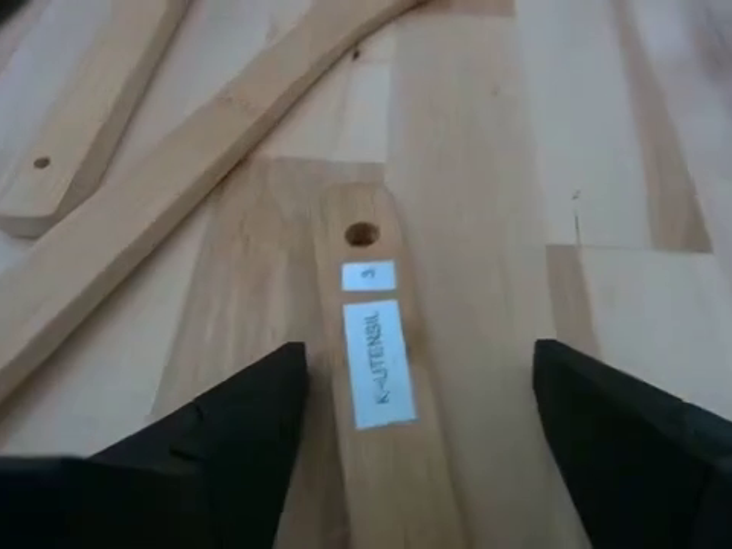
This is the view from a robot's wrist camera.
[request] How far back from the lens is the point at (525, 173) (m)?
[reply] 0.137 m.
[request] How far into the scene is the point at (26, 366), counting from the camera (m)?
[reply] 0.107 m.
[request] Relative to the camera, is the point at (400, 110) nearer than the point at (653, 287)? Write 1 for yes and 0 for no.
[reply] 0
[request] Are the camera and the point at (461, 420) less than 0.04 m apart? Write 1 for yes and 0 for no.
[reply] 0
